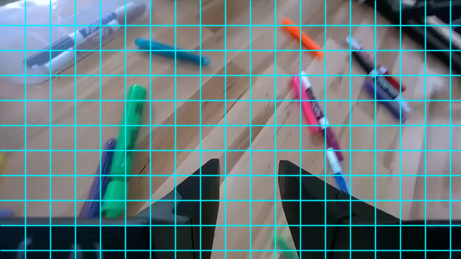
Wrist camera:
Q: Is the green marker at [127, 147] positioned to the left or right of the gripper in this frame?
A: Left.
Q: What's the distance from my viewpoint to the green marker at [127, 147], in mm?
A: 208 millimetres.
